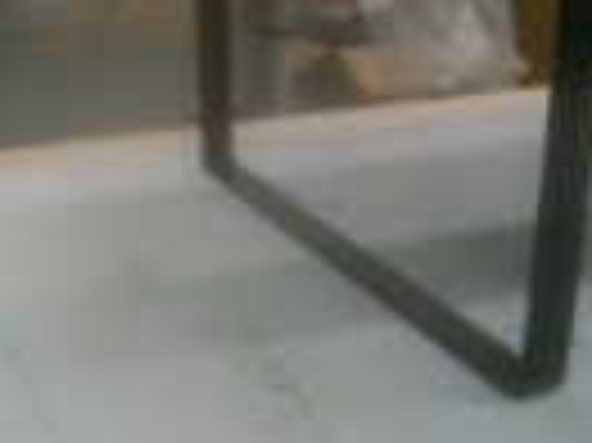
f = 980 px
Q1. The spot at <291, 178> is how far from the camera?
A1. Estimated at 16.5in.

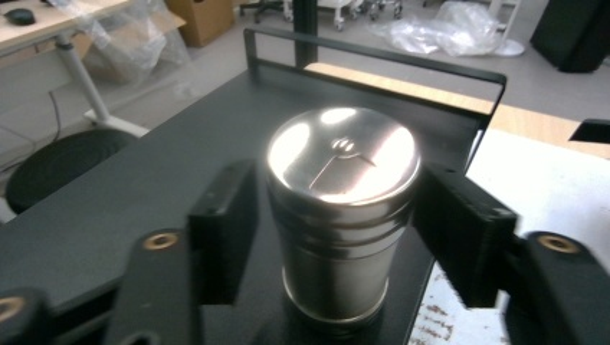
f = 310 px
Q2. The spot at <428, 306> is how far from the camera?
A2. Estimated at 10.8in.

